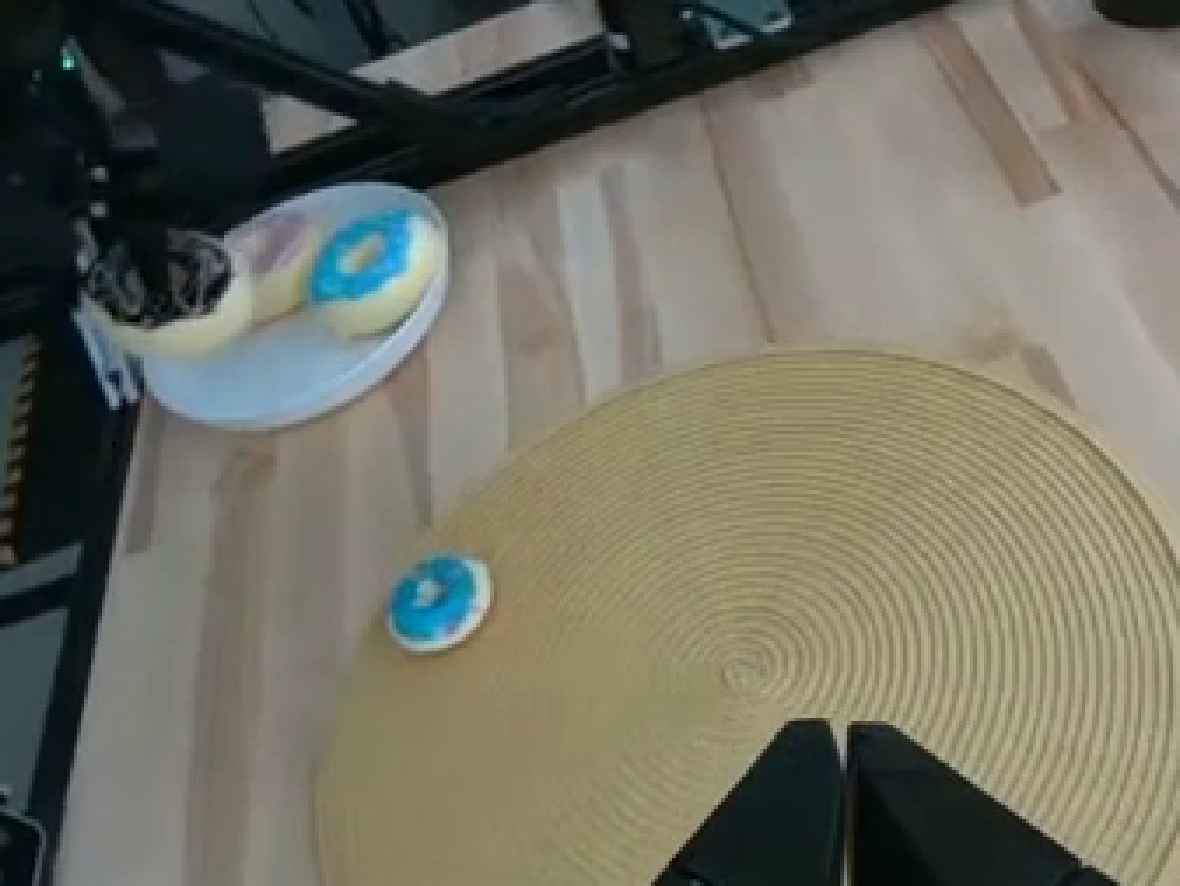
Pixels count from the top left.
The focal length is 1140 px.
Which of the image's two halves, right or left, should you print if you want the part of the white plate at pixel <285, 372> out of the print? Answer: right
To slide the white plate at pixel <285, 372> toward the centre of the photo, which side of it should I push, left or right? Answer: left
